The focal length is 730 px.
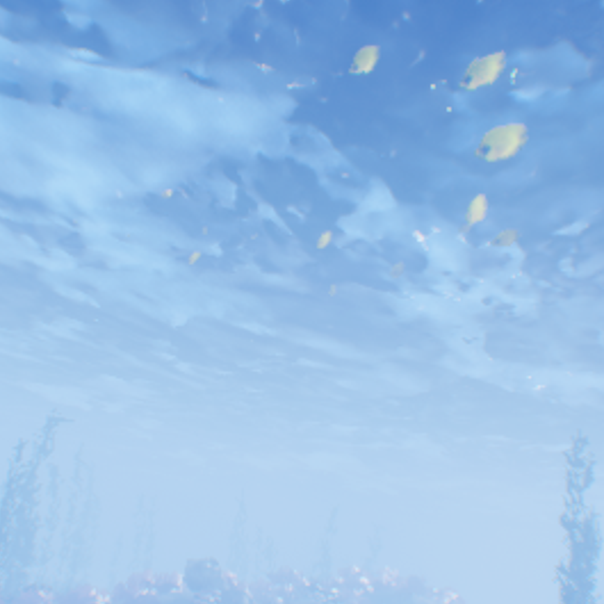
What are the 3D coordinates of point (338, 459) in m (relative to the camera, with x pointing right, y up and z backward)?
(2.70, -12.80, -58.40)

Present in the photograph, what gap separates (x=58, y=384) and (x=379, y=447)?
2224 cm

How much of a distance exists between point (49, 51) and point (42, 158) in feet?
14.7

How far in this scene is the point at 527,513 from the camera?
246ft

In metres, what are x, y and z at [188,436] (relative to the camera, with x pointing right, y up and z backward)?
(-9.48, -11.09, -58.23)

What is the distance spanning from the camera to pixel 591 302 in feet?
74.1

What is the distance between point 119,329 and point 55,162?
47.0ft

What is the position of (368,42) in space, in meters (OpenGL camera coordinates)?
(1.07, 4.46, -13.16)

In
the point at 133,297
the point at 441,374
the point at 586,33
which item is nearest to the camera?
the point at 586,33

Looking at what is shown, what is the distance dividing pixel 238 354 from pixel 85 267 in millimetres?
9886

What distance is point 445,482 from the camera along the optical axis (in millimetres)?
61948

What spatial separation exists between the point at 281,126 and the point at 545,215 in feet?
22.4

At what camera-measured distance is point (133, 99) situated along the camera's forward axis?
608 inches

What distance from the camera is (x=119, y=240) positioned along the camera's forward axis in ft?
73.8

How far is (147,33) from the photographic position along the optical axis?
531 inches

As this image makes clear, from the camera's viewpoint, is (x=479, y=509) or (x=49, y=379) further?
(x=479, y=509)

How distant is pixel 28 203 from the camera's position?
819 inches

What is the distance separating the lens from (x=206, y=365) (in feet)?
117

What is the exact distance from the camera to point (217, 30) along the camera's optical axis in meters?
13.2

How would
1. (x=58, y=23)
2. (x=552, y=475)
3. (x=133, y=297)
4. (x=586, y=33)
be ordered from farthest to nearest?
(x=552, y=475) > (x=133, y=297) > (x=58, y=23) > (x=586, y=33)

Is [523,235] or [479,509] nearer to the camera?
[523,235]

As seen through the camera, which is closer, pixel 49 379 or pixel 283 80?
pixel 283 80

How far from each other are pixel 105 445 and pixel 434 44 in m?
65.4
